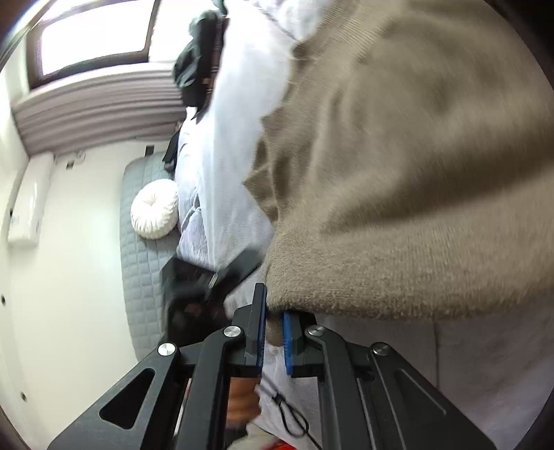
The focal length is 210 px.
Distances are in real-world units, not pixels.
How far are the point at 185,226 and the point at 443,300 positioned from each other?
1065 millimetres

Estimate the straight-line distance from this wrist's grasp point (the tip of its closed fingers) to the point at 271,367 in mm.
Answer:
235

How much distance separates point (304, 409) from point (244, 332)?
247 mm

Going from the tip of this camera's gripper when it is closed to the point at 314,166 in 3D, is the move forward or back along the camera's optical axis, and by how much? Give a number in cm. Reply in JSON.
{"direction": "forward", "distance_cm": 4.1}

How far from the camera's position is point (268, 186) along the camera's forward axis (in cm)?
24.1

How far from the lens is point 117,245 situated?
1.275 m

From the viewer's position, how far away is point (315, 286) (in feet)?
0.296

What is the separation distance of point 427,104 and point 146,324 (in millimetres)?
1325

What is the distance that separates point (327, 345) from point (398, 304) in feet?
0.104

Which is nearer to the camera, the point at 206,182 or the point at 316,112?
the point at 316,112

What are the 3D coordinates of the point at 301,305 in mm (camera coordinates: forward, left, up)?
(91, -13, -31)

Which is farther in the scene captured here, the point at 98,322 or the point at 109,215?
the point at 109,215

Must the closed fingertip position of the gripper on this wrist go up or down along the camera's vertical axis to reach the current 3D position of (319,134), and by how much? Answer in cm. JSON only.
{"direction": "up", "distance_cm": 12.1}

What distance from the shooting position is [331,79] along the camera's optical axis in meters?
0.138

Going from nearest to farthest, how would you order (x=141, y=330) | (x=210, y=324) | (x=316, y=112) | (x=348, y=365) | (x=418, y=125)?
(x=348, y=365)
(x=418, y=125)
(x=210, y=324)
(x=316, y=112)
(x=141, y=330)

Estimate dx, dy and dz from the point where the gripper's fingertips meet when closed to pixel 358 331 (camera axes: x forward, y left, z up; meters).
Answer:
(0.015, -0.066, -0.037)

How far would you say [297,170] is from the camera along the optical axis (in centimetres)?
19.7

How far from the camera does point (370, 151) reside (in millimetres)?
116

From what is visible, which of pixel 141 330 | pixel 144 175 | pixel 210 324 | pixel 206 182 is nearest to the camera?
pixel 210 324

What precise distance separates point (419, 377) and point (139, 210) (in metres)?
1.359

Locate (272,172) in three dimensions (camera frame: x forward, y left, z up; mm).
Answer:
(225, 0, 71)

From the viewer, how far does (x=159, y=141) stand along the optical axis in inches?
70.50

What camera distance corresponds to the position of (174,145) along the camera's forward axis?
1225 millimetres

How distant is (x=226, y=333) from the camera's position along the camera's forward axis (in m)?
0.075

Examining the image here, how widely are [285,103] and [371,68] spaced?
0.379ft

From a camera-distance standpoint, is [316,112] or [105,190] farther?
[105,190]

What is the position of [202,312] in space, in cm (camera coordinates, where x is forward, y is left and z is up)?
(12.4, 4.4, -4.7)
